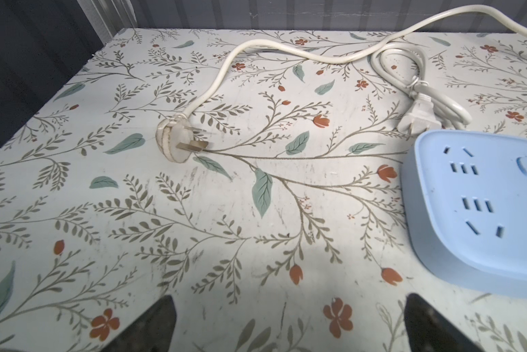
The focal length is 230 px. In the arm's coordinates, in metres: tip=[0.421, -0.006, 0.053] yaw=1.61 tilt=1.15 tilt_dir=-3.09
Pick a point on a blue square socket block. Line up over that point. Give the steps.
Blue square socket block: pixel (513, 232)
Spot straight below the gripper: (289, 326)
Error right in the image: about 0.119 m
Error up in the image: about 0.034 m
Image right, in the arm's axes = (cos(yaw), sin(yaw)) = (cos(1.61), sin(1.61)) = (-0.039, 0.999)
Image up, in the arm's axes = (-sin(yaw), cos(yaw)) = (-0.999, -0.039)
Move = error right * image right + error up * image up = 0.119 * (-0.039, 0.999) + 0.034 * (-0.999, -0.039) = (-0.039, 0.118) m
New position = tip + move = (0.421, -0.006) + (-0.039, 0.118) = (0.382, 0.112) m
Length of the move = sqrt((-0.039)^2 + 0.118^2) = 0.124 m
Lined up already (within 0.02 m)? 0.124 >= 0.02, so no
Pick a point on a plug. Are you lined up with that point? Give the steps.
Plug: pixel (419, 119)
Spot straight below the gripper: (289, 326)
Error right in the image: about 0.112 m
Error up in the image: about 0.136 m
Image right, in the arm's axes = (cos(yaw), sin(yaw)) = (cos(1.61), sin(1.61)) = (-0.039, 0.999)
Image up, in the arm's axes = (-sin(yaw), cos(yaw)) = (-0.999, -0.039)
Move = error right * image right + error up * image up = 0.112 * (-0.039, 0.999) + 0.136 * (-0.999, -0.039) = (-0.140, 0.107) m
New position = tip + move = (0.421, -0.006) + (-0.140, 0.107) = (0.281, 0.101) m
Length of the move = sqrt((-0.140)^2 + 0.107^2) = 0.176 m
Lined up (within 0.02 m)? 0.176 >= 0.02, so no
